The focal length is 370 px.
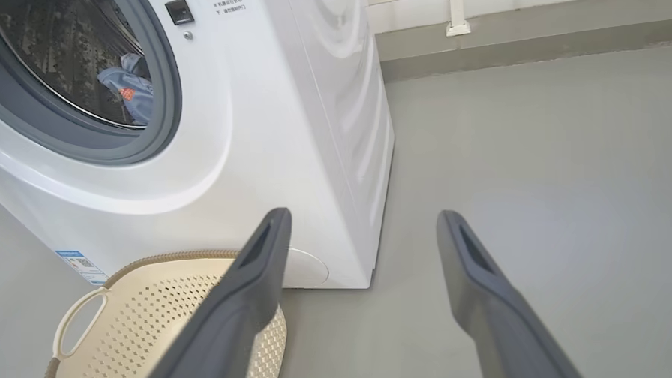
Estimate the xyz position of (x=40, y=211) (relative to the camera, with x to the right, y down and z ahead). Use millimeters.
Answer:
(-465, 36, 591)

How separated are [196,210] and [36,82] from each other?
299 mm

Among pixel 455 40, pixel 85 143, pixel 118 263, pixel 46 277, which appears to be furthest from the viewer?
pixel 455 40

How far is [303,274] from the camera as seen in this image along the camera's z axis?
0.555 meters

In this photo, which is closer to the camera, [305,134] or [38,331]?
[305,134]

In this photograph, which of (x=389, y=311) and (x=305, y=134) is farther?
(x=389, y=311)

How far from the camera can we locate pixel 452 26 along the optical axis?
1026 millimetres

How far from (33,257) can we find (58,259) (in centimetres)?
9.3

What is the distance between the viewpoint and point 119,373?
571 millimetres

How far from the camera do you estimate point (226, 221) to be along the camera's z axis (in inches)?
20.09

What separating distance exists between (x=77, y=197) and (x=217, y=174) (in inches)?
10.13

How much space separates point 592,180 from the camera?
0.620 m

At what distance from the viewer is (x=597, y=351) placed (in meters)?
0.425

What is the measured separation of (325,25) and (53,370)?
0.554m

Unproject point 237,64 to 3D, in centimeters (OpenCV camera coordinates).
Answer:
(-9.3, -11.8, 34.6)

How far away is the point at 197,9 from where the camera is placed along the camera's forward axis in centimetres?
33.3

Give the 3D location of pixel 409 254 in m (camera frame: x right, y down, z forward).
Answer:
(0.123, 0.109, 0.611)

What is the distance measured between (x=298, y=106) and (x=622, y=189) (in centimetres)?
57.1

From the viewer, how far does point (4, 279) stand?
34.57 inches

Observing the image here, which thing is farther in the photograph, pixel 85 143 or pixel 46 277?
pixel 46 277

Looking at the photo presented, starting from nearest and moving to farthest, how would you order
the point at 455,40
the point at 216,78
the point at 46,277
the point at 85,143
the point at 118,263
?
the point at 216,78, the point at 85,143, the point at 118,263, the point at 46,277, the point at 455,40

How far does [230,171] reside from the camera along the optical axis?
445mm

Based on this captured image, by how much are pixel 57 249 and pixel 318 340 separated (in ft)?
1.598
